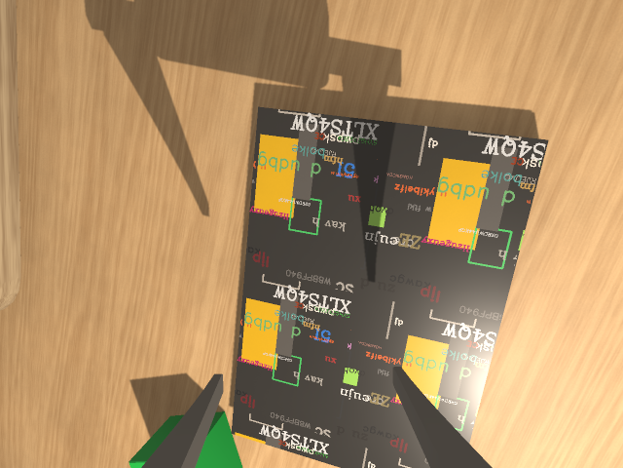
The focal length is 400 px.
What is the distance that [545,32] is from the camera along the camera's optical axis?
0.18 m

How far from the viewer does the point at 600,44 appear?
17.7cm

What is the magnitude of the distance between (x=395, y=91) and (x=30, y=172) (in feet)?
0.81

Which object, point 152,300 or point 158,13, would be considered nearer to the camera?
point 158,13

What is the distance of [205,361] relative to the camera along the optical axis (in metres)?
0.27

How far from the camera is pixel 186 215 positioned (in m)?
0.25

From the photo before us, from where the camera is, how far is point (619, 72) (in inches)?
7.00

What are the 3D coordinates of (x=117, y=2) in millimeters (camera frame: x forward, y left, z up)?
(231, 112, 133)

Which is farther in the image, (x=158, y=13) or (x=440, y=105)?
(x=158, y=13)

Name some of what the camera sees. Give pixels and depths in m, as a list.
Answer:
- block (213, 448): 0.254 m
- book (374, 279): 0.211 m

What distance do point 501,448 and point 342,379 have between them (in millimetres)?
100

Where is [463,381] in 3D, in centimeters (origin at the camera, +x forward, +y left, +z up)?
(21.0, -8.0, -7.7)

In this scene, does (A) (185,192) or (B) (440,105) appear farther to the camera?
(A) (185,192)

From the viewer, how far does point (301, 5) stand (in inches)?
8.10

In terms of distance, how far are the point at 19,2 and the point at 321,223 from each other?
233 mm

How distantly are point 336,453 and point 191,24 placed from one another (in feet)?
0.86

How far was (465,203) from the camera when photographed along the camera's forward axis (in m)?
0.19

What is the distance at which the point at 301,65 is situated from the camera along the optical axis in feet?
0.70
